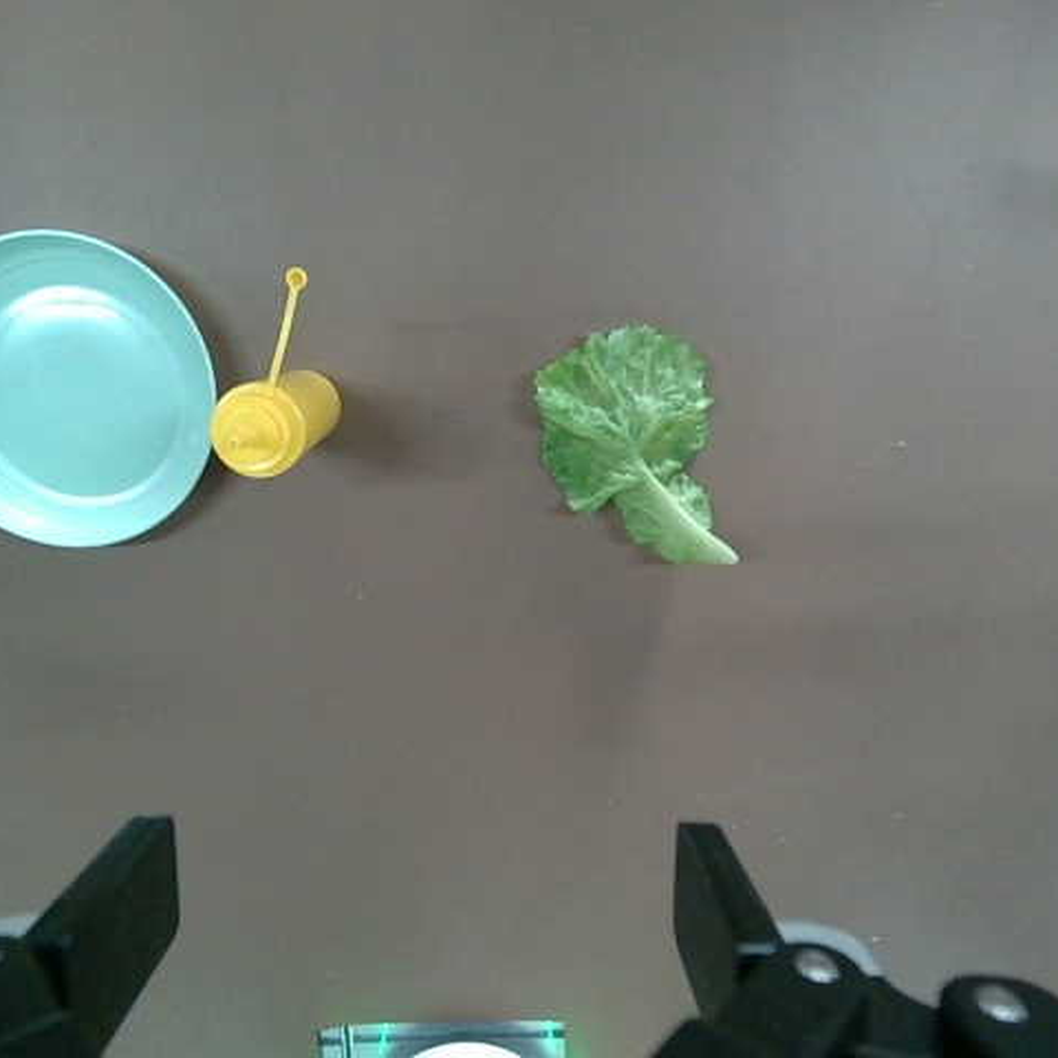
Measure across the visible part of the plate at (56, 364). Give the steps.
Real size ≈ 19.8 cm
Edges: (59, 232), (59, 545)
Size in the image = 545 − 232 = 313 px
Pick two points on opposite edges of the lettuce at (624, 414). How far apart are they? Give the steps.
Real size ≈ 13.8 cm
Edges: (612, 333), (645, 542)
Size in the image = √((645 − 612)² + (542 − 333)²) = 212 px
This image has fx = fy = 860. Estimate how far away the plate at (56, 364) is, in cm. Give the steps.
Distance = focal length × real size ÷ size in the image = 860 × 19.8 ÷ 313 = 54.4 cm
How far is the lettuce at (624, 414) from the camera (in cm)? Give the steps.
Distance = focal length × real size ÷ size in the image = 860 × 13.8 ÷ 212 = 56.0 cm
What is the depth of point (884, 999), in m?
0.103
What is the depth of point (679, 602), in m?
0.597
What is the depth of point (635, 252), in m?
0.542
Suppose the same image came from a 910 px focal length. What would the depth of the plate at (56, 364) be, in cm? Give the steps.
Distance = focal length × real size ÷ size in the image = 910 × 19.8 ÷ 313 = 57.6 cm
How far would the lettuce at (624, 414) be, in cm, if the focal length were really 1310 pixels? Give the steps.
Distance = focal length × real size ÷ size in the image = 1310 × 13.8 ÷ 212 = 85.3 cm
